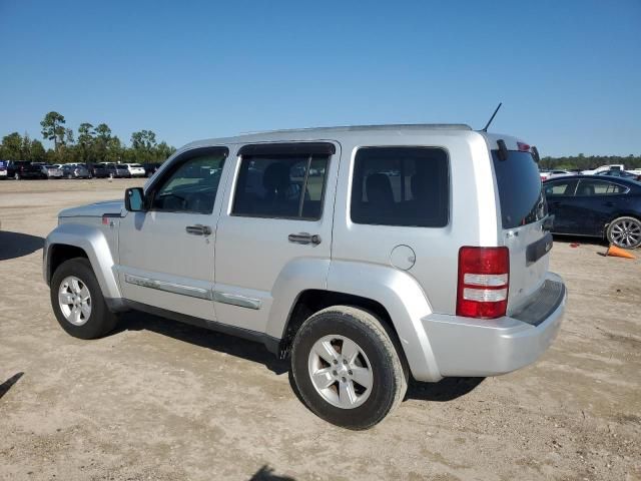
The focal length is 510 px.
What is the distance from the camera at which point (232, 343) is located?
4.88 m

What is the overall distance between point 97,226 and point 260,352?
74.3 inches

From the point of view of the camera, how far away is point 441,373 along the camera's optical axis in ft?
9.98

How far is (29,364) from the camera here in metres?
4.28

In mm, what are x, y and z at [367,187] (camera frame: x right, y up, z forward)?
(299, 338, 3287)

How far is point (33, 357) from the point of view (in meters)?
4.43

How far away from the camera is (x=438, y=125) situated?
11.0 ft

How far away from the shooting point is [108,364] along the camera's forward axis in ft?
14.2

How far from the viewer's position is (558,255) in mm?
9625

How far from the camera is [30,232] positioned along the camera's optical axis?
11.8m

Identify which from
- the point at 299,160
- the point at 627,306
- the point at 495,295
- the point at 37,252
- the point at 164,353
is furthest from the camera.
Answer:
the point at 37,252

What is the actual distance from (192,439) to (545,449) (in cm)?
217

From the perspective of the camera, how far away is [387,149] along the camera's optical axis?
3.23m

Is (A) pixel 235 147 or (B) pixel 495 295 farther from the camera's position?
(A) pixel 235 147

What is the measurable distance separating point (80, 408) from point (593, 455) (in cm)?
333

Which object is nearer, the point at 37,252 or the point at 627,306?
the point at 627,306

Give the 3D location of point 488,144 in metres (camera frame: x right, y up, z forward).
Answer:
(0.99, 0.56, 3.01)

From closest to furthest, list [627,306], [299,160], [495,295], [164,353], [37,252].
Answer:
[495,295] < [299,160] < [164,353] < [627,306] < [37,252]

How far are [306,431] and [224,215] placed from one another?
164 centimetres

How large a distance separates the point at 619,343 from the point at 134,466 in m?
4.47

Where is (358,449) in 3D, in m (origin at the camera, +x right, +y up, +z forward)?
(0.23, -1.27, 3.10)

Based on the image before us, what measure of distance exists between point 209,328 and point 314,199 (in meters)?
1.41

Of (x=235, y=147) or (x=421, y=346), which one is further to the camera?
(x=235, y=147)
